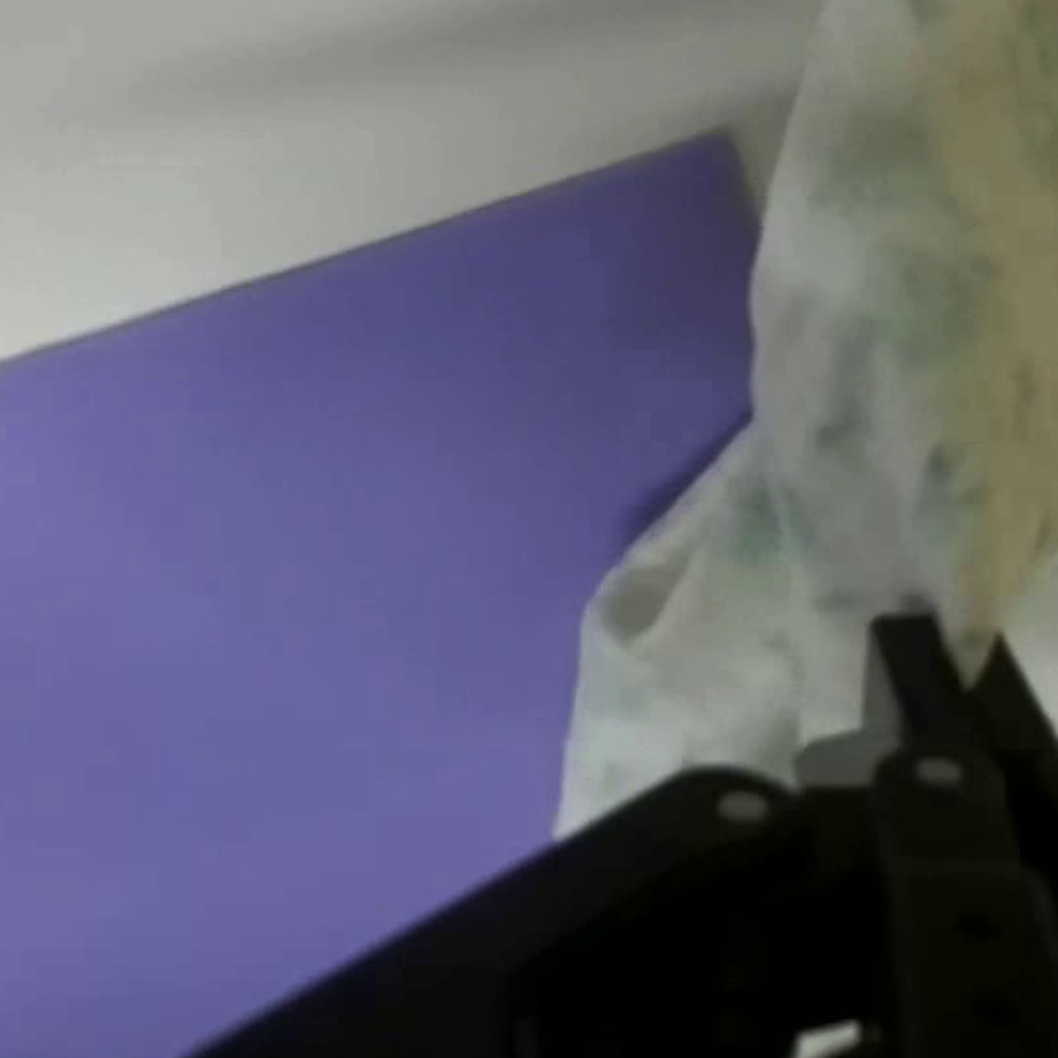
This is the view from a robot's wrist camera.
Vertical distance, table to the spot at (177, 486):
0.0 cm
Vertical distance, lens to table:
21.4 cm
